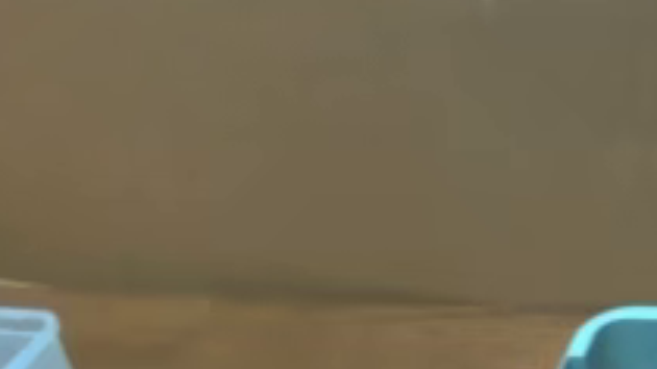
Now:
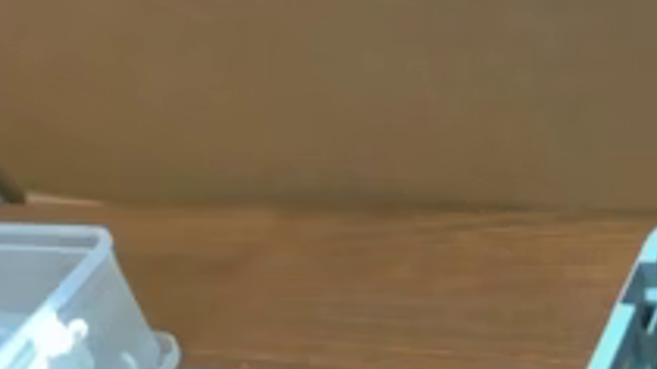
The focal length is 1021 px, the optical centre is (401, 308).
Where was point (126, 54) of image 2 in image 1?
[74, 143]
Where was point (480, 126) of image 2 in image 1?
[417, 223]
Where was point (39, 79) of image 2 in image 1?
out of view
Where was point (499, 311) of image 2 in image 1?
out of view
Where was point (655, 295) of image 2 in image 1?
out of view
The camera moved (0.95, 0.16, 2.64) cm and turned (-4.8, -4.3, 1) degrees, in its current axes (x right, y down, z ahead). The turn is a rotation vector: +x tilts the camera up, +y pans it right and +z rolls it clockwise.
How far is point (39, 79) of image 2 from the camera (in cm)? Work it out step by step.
In image 1: out of view, so can't triangulate
Depth by eye ≈ 83.5 cm
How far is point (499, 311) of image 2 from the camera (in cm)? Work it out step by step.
In image 1: out of view, so can't triangulate
Depth by eye ≈ 61.8 cm
